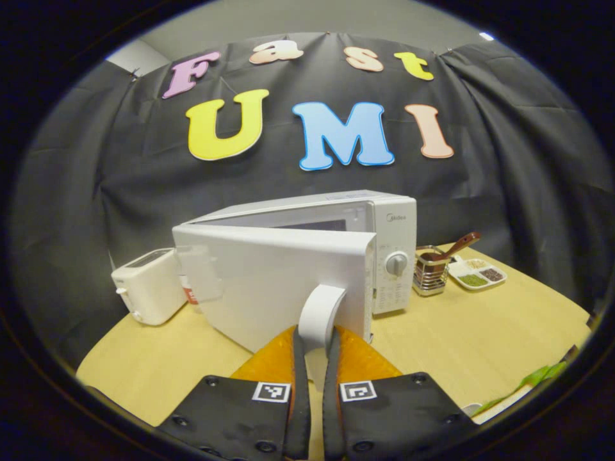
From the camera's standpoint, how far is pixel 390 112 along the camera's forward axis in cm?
67.0

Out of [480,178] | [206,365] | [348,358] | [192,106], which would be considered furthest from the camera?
[480,178]

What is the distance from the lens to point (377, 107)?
664 millimetres

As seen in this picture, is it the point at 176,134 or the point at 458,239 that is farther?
the point at 458,239

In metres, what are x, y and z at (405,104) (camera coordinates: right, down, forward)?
(0.422, -0.636, 0.665)

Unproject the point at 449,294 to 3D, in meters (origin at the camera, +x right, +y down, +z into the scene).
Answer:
(0.359, 0.183, 0.405)

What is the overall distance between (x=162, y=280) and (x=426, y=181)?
98.5 centimetres

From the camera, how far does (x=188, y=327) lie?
1.298 ft

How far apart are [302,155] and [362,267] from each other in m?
0.650

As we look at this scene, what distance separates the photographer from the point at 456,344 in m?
0.242

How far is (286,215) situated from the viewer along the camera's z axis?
1.087 feet

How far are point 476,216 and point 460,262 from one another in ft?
1.336

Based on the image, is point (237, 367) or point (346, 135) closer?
point (237, 367)

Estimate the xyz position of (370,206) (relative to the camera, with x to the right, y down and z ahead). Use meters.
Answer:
(0.102, -0.044, 0.317)

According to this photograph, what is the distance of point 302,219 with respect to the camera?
33.3 centimetres

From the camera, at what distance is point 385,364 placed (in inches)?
3.09

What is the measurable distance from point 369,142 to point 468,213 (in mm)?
571

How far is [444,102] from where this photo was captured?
0.651 meters

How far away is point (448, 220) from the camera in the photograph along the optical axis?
721 millimetres

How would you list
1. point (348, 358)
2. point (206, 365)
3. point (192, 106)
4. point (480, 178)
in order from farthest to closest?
point (480, 178) > point (192, 106) > point (206, 365) > point (348, 358)

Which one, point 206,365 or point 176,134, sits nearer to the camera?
point 206,365

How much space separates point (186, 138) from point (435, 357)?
1004 millimetres

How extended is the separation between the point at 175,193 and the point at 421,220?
0.955 m
